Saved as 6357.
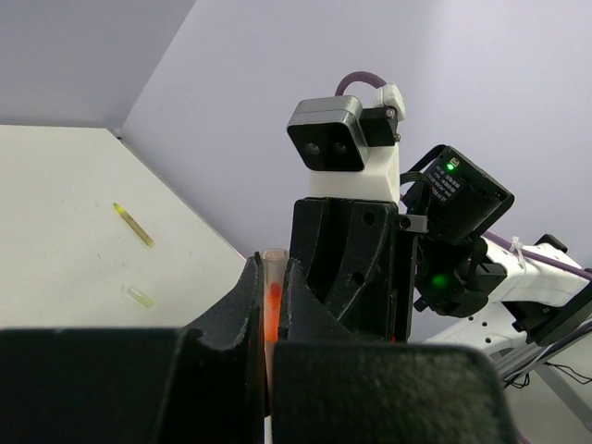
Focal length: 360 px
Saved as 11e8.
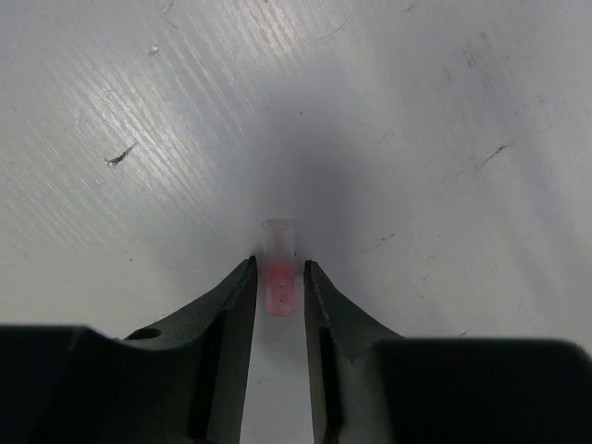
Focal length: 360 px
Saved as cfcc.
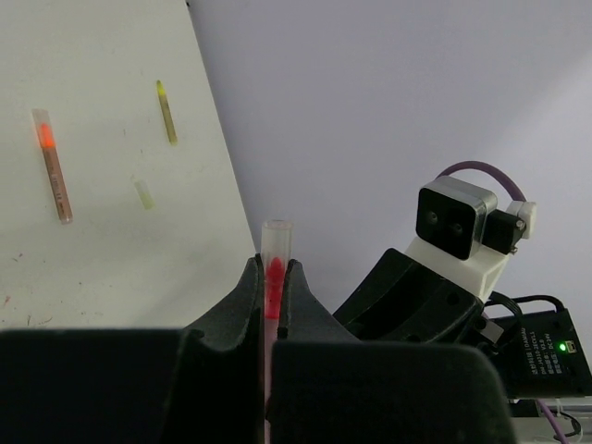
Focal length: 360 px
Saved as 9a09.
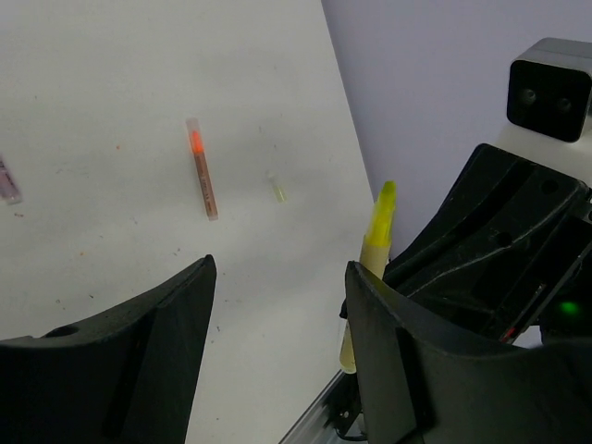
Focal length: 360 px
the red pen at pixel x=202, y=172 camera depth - 42.2 cm
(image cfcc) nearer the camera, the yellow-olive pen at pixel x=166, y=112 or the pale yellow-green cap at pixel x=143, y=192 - The pale yellow-green cap
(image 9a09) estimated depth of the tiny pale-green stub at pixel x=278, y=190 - 53.4 cm
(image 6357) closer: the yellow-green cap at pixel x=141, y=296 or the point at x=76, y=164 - The yellow-green cap at pixel x=141, y=296
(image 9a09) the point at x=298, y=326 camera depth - 52.9 cm
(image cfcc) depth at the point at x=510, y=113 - 66.9 cm
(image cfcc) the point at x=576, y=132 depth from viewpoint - 64.8 cm
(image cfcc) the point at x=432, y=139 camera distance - 71.5 cm
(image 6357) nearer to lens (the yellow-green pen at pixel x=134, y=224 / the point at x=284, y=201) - The yellow-green pen at pixel x=134, y=224
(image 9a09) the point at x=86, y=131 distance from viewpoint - 33.2 cm
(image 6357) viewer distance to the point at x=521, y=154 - 68.0 cm
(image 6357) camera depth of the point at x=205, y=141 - 83.7 cm
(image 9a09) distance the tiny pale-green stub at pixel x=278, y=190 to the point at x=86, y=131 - 26.6 cm
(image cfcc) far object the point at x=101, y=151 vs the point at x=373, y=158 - The point at x=373, y=158
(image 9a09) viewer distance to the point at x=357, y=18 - 74.1 cm
